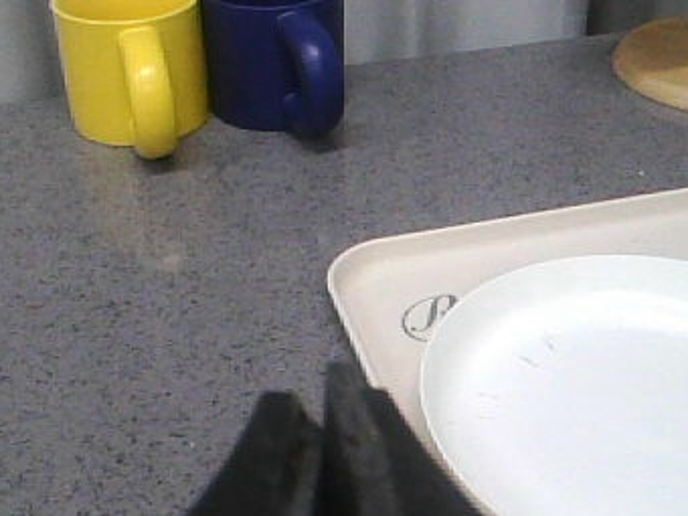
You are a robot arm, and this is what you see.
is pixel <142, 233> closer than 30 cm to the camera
No

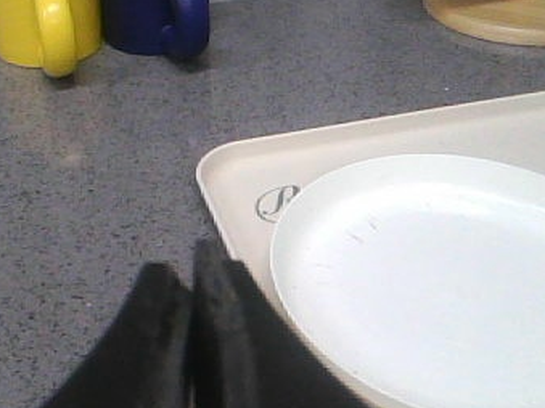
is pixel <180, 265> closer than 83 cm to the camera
Yes

